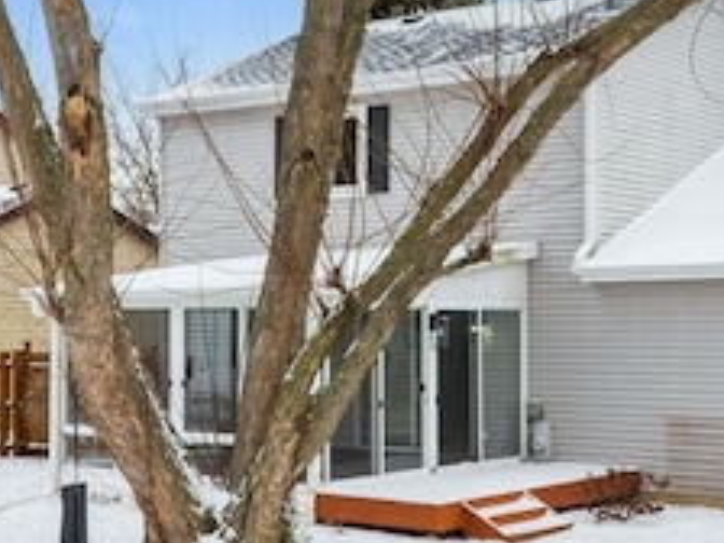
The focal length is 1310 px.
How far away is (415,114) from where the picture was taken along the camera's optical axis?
1491 centimetres

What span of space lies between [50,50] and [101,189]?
86cm

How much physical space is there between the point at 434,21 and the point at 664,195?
3.89m

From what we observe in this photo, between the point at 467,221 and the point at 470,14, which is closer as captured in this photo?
the point at 467,221

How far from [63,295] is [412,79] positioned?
7.75m

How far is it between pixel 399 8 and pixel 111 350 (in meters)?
22.0

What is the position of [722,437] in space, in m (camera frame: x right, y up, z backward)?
(3.60, -1.67, -13.35)

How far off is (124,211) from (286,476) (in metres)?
16.8

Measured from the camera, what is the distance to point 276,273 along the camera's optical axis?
8009 millimetres

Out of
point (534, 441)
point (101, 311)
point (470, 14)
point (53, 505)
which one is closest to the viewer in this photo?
point (101, 311)

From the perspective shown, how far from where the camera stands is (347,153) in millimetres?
14988

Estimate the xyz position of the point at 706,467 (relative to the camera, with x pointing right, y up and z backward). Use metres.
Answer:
(3.47, -1.98, -13.44)

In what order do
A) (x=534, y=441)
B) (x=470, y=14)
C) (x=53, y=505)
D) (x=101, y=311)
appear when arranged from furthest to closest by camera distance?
(x=470, y=14), (x=534, y=441), (x=53, y=505), (x=101, y=311)

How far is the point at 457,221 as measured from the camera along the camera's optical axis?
7983 mm

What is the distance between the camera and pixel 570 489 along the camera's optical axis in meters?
12.5

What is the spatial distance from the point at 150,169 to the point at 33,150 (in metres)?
14.9

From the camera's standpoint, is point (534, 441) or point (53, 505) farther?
point (534, 441)

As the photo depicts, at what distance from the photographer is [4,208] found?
21.0 metres

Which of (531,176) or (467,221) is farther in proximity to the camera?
(531,176)

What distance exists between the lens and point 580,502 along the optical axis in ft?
41.7

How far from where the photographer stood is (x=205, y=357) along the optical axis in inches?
525

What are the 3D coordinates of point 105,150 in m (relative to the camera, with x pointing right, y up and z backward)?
(-1.47, 0.69, -7.47)

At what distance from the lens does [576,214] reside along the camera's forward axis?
14204 millimetres
